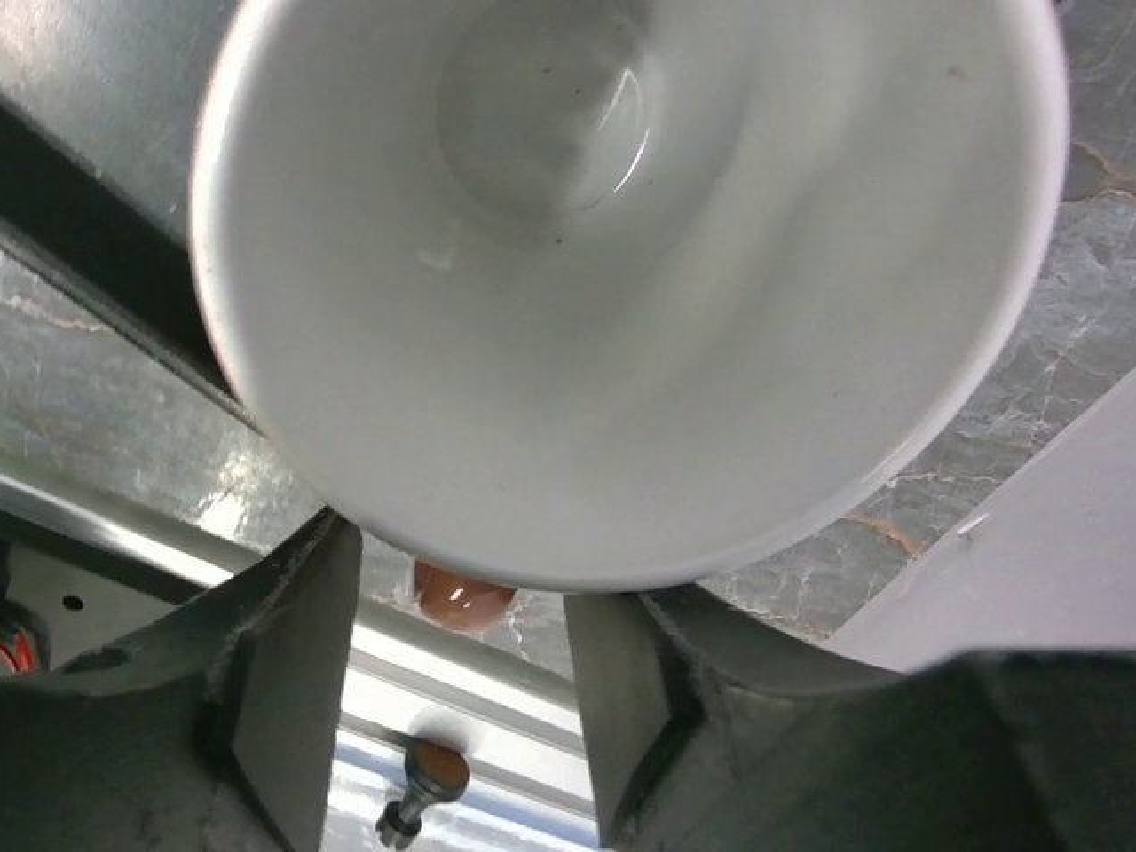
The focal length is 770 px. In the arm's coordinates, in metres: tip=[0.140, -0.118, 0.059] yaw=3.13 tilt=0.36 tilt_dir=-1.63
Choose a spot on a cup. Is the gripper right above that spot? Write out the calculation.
Cup: pixel (618, 240)
Spot straight below the gripper: (456, 385)
Error right in the picture ≈ 0.032 m
Error up in the picture ≈ 0.046 m
Picture right, in the arm's axes = (cos(yaw), sin(yaw)) = (cos(3.13), sin(3.13)) = (-1.000, 0.012)
Picture up, in the arm's axes = (-sin(yaw), cos(yaw)) = (-0.012, -1.000)
Move = error right × picture right + error up × picture up = 0.032 × (-1.000, 0.012) + 0.046 × (-0.012, -1.000) = (-0.033, -0.046) m
Goal = tip + move = (0.140, -0.118) + (-0.033, -0.046) = (0.107, -0.164) m
Distance to move = √((-0.033)² + (-0.046)²) = 0.057 m
Lined up (within 0.02 m)? 0.057 ≥ 0.02, so no
